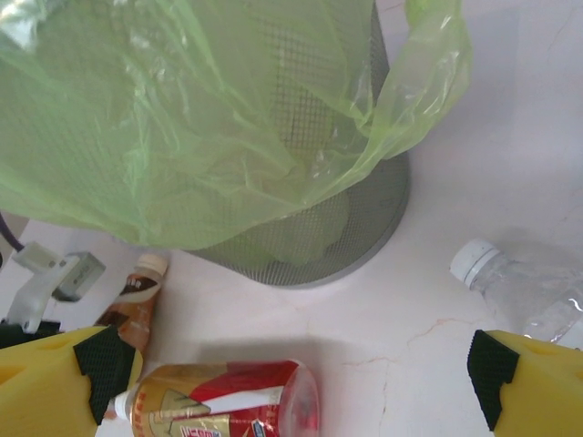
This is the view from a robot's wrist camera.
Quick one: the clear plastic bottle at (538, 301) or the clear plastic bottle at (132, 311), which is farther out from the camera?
clear plastic bottle at (132, 311)

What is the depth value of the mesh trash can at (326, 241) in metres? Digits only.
0.255

